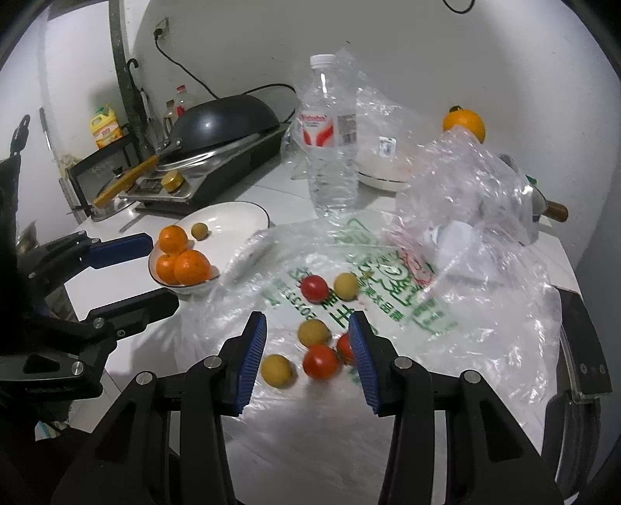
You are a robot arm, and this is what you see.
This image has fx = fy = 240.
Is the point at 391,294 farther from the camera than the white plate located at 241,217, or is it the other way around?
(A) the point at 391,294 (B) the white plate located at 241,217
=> (B)
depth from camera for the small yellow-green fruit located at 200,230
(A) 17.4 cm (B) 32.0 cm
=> (B)
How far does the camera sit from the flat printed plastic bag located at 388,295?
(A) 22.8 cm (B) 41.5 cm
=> (A)
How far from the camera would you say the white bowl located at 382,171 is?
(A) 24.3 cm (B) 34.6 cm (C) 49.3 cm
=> (B)
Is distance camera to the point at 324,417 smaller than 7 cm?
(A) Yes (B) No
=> (B)
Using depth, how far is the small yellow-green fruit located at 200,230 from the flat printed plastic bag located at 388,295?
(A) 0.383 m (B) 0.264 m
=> (B)
